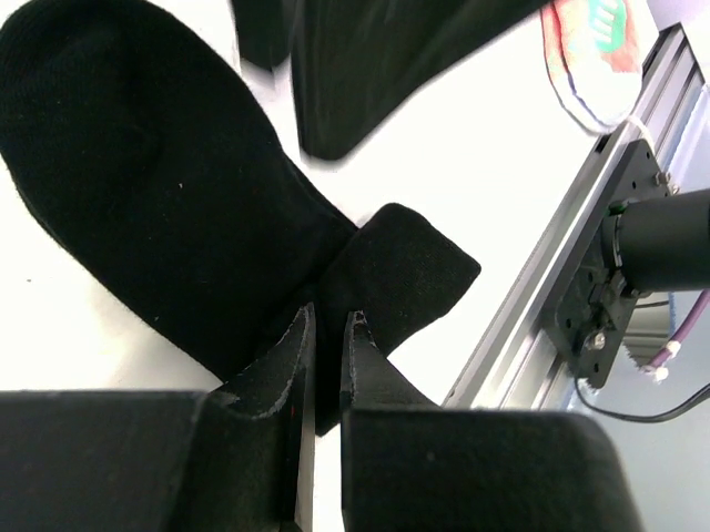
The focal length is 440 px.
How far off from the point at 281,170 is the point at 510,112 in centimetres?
17.0

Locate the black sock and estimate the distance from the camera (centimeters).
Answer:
[166,188], 13.7 centimeters

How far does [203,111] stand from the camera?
5.60 inches

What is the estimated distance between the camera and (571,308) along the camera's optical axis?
259mm

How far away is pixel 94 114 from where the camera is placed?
0.122m

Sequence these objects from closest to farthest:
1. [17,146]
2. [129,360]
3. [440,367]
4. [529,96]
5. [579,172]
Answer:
[17,146] < [129,360] < [440,367] < [529,96] < [579,172]

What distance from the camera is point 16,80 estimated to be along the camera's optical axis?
0.113 m

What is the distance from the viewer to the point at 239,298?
14.8 centimetres

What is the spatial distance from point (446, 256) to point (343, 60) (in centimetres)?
9.1

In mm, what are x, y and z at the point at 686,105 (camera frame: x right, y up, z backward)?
(322, 158, -416)

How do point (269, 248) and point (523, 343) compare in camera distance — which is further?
point (523, 343)

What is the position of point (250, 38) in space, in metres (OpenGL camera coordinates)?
(-0.030, 0.067, -0.126)

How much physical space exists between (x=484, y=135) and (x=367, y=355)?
187 millimetres

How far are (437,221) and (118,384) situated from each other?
0.155 m

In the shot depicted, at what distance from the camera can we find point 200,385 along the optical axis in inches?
5.83

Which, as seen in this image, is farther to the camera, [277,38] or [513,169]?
[513,169]

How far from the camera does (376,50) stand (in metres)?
0.090

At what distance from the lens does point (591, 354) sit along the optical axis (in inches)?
10.42

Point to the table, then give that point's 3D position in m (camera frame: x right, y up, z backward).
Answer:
(466, 144), at (0.062, 0.068, -0.236)
